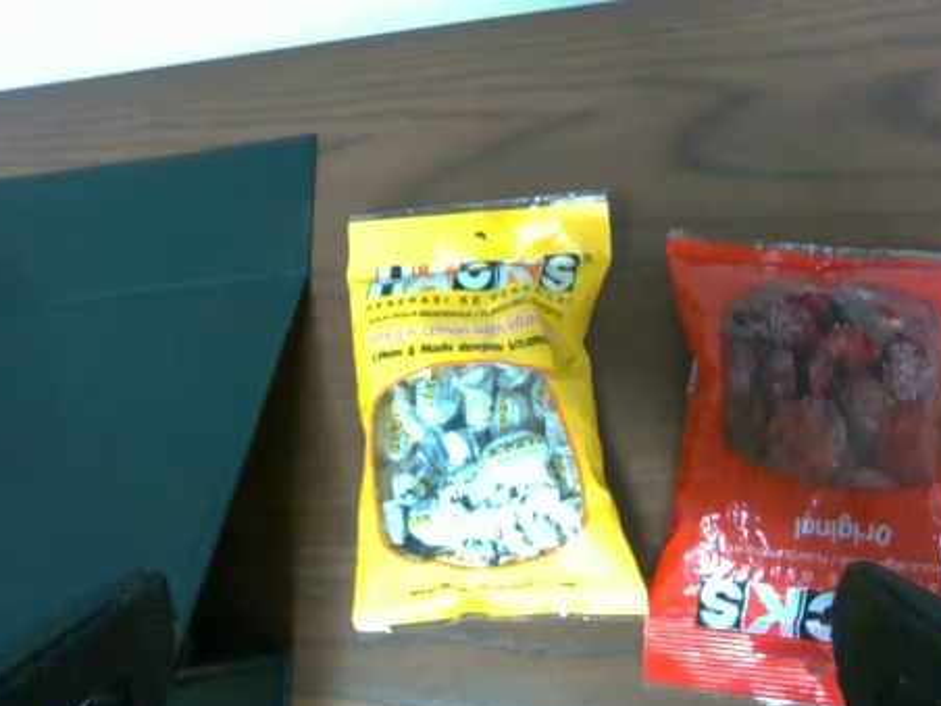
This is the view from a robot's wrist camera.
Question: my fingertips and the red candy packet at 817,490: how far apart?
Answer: 172 mm

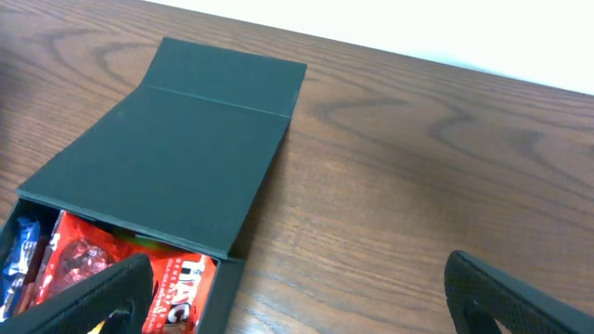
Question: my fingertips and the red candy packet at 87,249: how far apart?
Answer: 247 mm

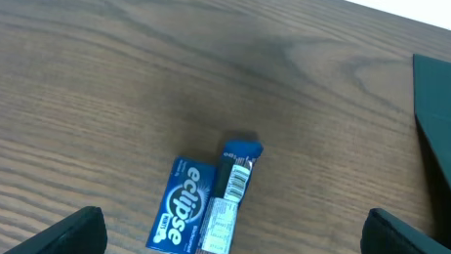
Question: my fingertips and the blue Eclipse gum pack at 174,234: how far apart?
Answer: 172 mm

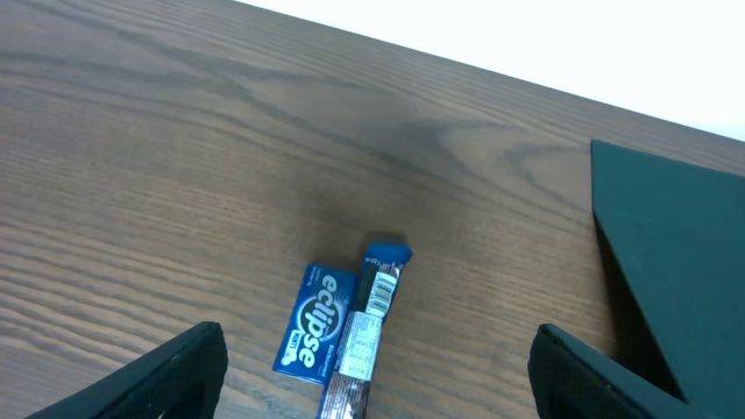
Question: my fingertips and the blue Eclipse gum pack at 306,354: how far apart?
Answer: 172 mm

